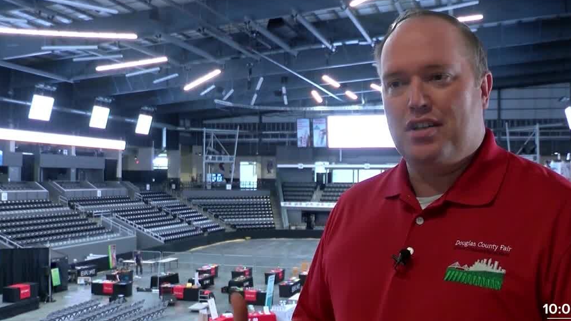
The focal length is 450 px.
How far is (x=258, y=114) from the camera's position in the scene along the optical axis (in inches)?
1187

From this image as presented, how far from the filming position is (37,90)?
1748cm

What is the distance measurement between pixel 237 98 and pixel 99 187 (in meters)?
8.61

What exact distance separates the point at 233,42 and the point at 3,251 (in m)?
8.60

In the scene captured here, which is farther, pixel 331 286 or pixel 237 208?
pixel 237 208

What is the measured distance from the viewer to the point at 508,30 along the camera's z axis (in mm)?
13113

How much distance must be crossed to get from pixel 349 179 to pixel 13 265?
2039 cm

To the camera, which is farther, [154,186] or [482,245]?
[154,186]

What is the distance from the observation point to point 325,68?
1759cm

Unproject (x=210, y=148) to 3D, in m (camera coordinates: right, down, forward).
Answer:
(-4.89, -0.77, 29.81)

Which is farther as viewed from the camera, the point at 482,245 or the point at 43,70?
the point at 43,70

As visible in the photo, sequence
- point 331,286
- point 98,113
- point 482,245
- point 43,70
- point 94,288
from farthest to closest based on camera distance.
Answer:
point 98,113, point 43,70, point 94,288, point 331,286, point 482,245

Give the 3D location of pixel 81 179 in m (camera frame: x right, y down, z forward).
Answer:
(-10.83, 1.03, 24.48)

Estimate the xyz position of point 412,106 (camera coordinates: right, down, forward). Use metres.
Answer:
(0.27, -0.12, 0.95)

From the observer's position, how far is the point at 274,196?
29.6 metres

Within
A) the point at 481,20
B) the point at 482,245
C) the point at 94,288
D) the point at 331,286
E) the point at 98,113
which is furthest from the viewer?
the point at 98,113

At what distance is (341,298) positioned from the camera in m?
1.13

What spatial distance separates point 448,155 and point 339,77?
56.9ft

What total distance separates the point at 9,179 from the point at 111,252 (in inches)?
261

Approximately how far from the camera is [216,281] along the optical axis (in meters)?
15.7

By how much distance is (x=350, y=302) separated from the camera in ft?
3.61

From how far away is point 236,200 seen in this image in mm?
28732

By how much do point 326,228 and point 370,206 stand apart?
0.19 metres
